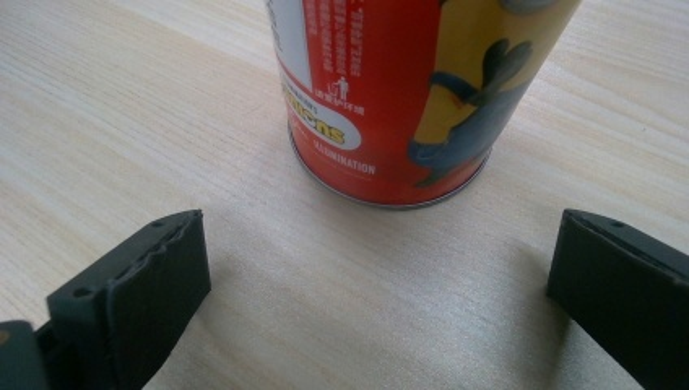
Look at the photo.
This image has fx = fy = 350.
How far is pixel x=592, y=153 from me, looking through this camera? 4.7 inches
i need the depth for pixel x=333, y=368 3.6 inches
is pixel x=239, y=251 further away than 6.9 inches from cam no
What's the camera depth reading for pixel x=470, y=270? 4.0 inches
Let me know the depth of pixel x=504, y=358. 3.6 inches
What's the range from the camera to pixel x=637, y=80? 5.3 inches
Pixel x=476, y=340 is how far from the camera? 3.7 inches
